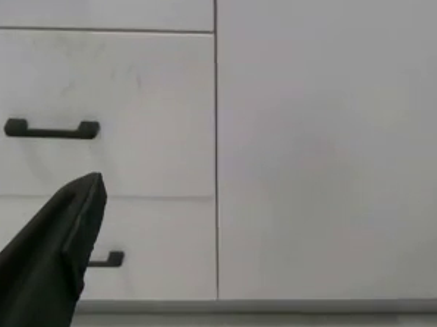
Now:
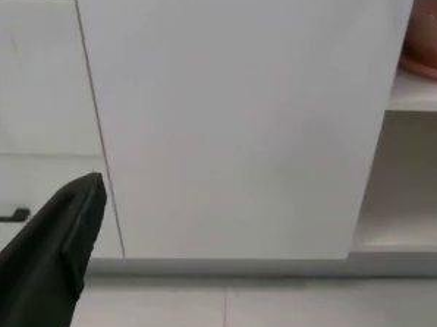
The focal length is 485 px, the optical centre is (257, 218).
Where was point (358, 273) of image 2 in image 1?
out of view
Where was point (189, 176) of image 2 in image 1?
[305, 217]
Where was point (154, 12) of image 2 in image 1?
[300, 47]
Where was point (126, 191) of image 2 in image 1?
[234, 232]
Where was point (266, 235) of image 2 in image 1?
[374, 275]
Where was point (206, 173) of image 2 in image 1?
[323, 214]
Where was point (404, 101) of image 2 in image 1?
out of view
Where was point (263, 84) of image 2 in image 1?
[404, 122]
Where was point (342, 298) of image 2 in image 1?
out of view
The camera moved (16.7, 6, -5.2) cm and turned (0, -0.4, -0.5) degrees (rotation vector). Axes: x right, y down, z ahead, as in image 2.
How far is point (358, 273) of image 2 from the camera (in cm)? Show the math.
In image 1: out of view, so can't triangulate
Estimated depth: about 93.5 cm
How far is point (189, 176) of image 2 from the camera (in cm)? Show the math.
In image 1: (305, 217)
Lens distortion: small
With the camera's turn undone = (305, 217) rotated by (0, 0.4, 0.5) degrees = (308, 217)
Parallax in x = 308 - 189 = 119 px
Pixels from centre = 308 - 257 = 51 px
Depth = (focal length * move right - pixels from centre * move ahead) / parallax = (485 * 16.7 - 51 * (-5.2)) / 119 = (8099.5 - (-265.2)) / 119 = 8364.7 / 119 = 70.3 cm
